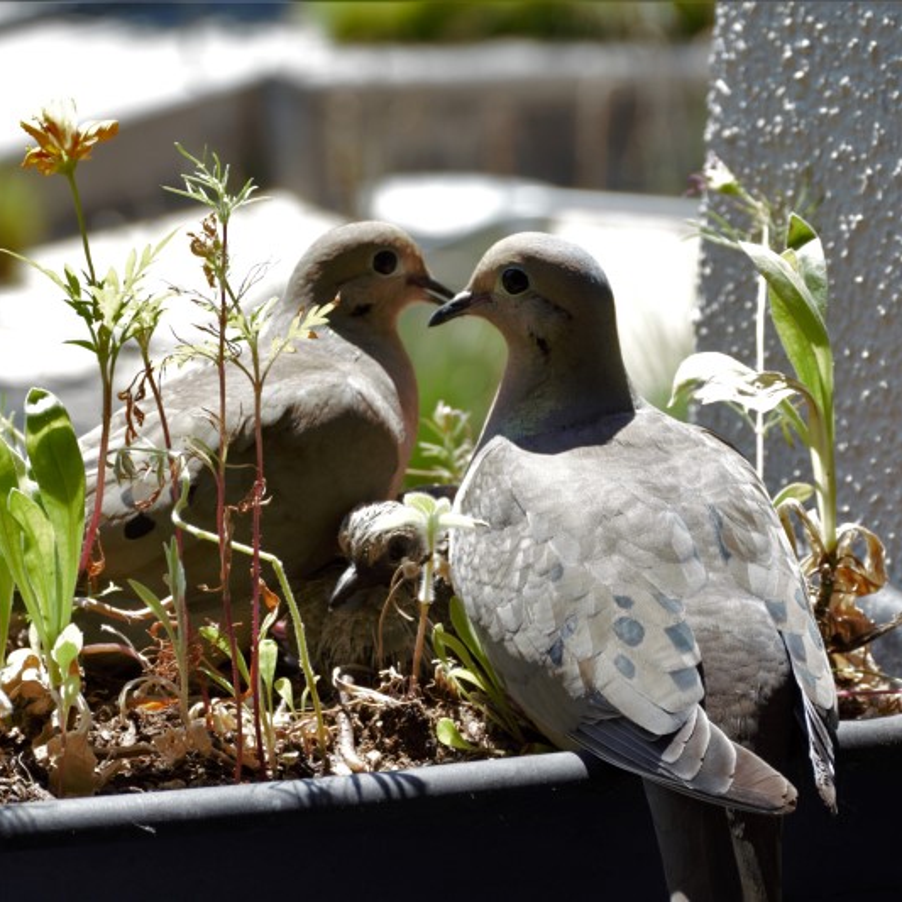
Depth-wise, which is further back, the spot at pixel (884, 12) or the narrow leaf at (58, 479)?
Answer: the spot at pixel (884, 12)
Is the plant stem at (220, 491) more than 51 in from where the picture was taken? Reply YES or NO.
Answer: NO
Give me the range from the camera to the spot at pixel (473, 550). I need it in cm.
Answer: roughly 91.8 cm
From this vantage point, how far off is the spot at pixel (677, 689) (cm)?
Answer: roughly 82.4 cm
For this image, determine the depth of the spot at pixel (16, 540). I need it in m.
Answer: roughly 0.841 m
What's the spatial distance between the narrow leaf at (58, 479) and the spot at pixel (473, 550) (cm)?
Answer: roughly 15.5 cm
